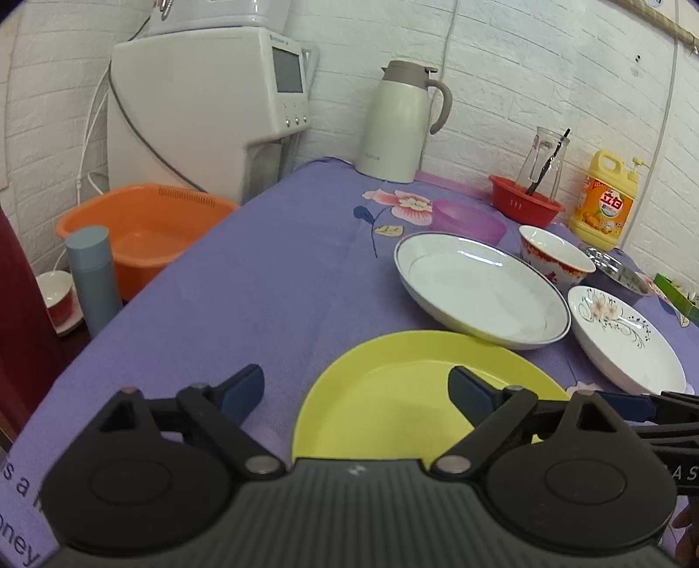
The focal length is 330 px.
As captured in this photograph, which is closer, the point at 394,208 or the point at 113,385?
the point at 113,385

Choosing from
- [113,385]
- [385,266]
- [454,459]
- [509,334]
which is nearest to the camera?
[454,459]

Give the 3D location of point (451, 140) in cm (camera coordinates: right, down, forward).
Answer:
(21.6, -35.7, 70.1)

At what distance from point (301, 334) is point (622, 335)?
0.366 m

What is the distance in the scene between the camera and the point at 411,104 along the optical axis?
0.561 m

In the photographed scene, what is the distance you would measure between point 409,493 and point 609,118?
0.964 m

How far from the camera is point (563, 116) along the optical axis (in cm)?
61.1

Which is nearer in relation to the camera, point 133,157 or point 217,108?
point 217,108

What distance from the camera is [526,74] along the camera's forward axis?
1.890 ft

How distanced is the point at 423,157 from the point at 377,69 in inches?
9.60

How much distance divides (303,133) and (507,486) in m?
0.824

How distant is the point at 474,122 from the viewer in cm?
66.7

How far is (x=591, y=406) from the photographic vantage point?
0.076 m

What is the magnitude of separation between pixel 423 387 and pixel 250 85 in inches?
21.87

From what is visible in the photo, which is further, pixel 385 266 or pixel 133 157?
pixel 133 157

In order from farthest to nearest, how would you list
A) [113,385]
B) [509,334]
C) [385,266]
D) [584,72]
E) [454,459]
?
[584,72] > [385,266] > [509,334] > [113,385] > [454,459]

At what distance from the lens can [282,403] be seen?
0.168 metres

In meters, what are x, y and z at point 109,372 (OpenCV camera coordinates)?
(-0.151, 0.049, 0.147)

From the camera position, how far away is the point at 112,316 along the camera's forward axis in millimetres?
307

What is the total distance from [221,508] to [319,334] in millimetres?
176

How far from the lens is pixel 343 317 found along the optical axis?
0.791 ft

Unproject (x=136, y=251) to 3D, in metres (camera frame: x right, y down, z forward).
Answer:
(-0.447, -0.078, 0.537)

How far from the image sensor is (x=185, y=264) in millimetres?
252
